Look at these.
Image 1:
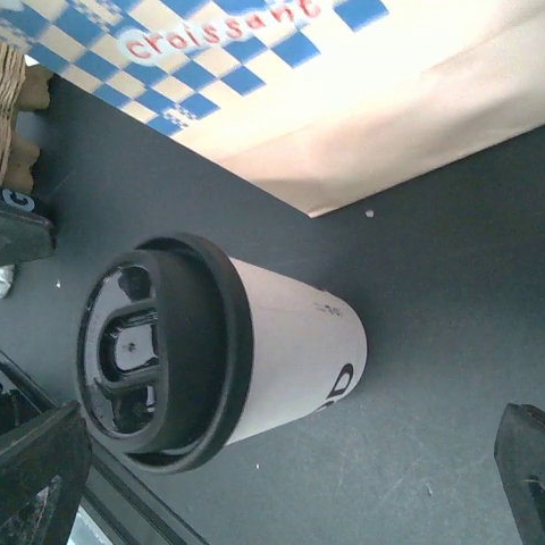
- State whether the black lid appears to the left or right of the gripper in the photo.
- Left
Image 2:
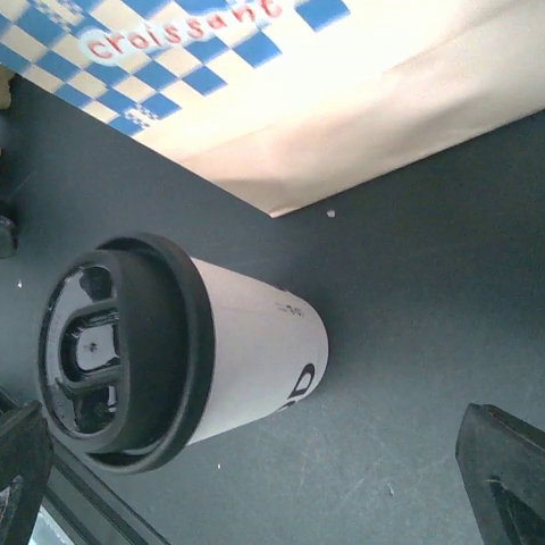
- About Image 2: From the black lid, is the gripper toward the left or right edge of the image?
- Right
